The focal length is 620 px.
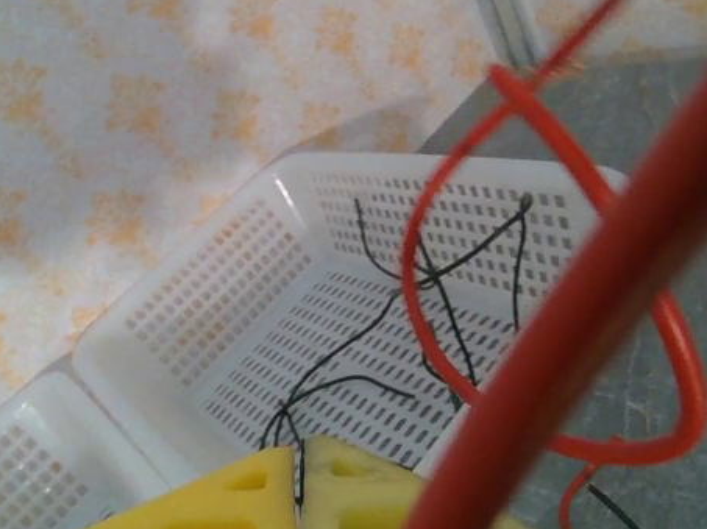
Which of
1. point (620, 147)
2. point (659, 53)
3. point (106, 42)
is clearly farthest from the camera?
point (659, 53)

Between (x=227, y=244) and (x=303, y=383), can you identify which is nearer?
(x=303, y=383)

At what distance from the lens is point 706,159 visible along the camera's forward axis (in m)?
0.038

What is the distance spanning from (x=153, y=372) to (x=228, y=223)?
143 mm

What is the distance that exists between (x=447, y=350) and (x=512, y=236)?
0.299 feet

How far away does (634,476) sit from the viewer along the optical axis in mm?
318

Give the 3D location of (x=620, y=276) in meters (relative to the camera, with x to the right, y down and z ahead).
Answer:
(0.017, 0.001, 0.040)

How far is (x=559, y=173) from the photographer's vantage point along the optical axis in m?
0.348

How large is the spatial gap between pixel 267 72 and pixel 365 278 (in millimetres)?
212

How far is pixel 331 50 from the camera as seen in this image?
1.971 feet

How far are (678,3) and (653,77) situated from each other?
0.096 meters

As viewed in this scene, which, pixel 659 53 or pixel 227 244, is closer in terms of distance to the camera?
pixel 227 244

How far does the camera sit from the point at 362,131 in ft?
2.106

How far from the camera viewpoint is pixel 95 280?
49.0 cm

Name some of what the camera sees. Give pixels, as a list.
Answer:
- thin black cable [286, 406]

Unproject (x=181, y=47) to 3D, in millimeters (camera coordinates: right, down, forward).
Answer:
(-145, -184, 504)

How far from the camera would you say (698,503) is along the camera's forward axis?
29.7 centimetres

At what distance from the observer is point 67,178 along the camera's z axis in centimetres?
46.2
